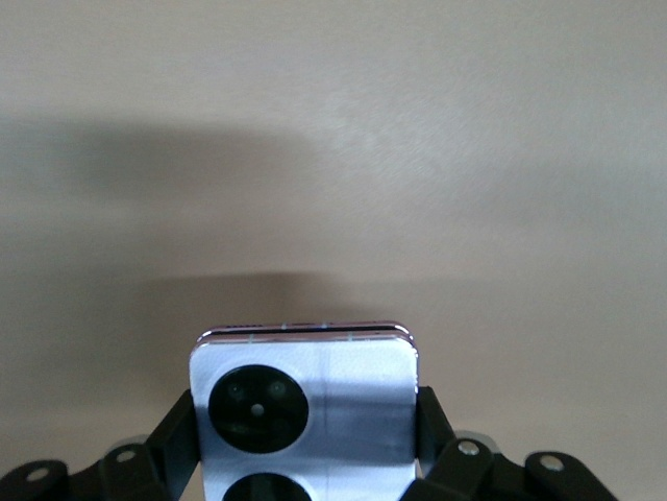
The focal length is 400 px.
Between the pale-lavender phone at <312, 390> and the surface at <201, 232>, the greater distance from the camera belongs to the surface at <201, 232>.
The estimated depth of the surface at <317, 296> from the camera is 0.206 m.
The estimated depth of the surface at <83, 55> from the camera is 0.166 m.
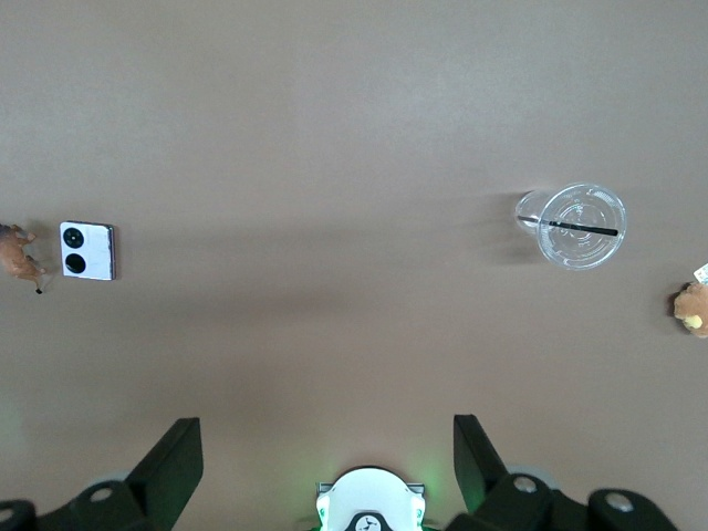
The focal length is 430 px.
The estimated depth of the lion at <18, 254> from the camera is 0.637 m.
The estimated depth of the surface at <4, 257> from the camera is 0.630 m.
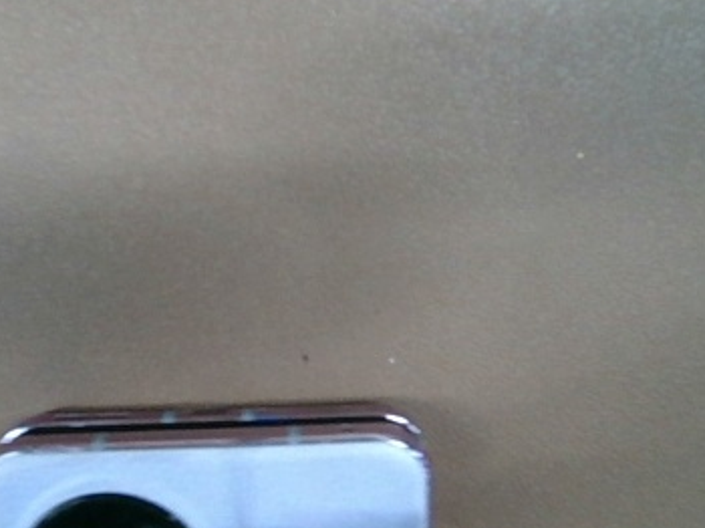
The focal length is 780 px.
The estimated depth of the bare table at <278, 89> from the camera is 0.122 m.
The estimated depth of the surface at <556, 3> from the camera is 0.122 m.
